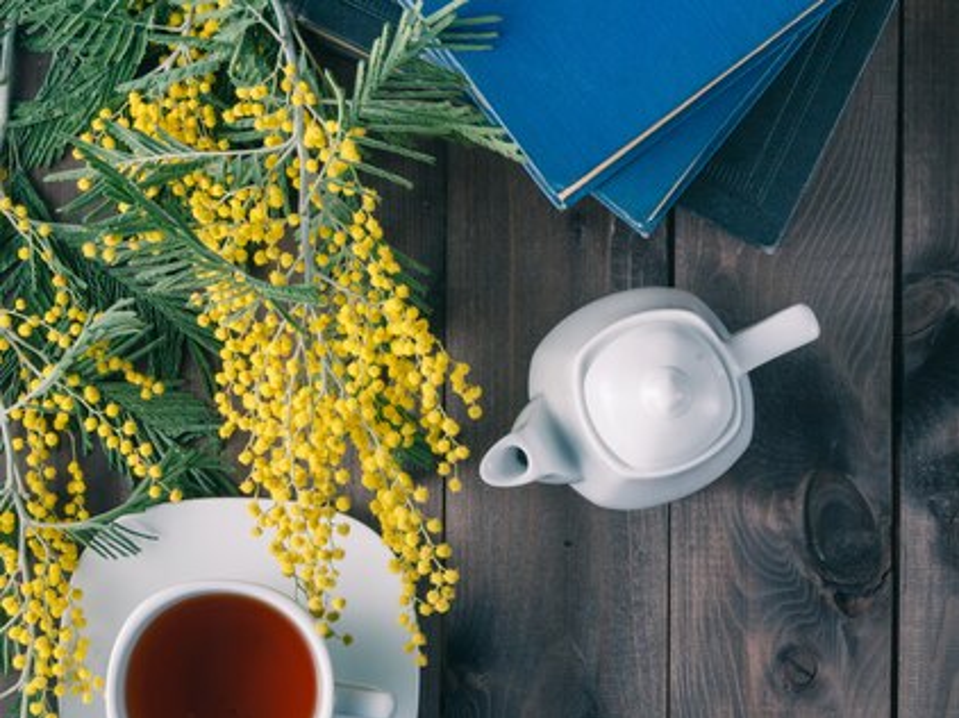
**How long is the white ceramic teapot from one end to the other, in millimeters?**
About 148 mm

**How much jaw opening does the teapot lid require, in millimeters?**
About 64 mm

**distance from camera to the white ceramic teapot, in millimeters?**
About 847 mm

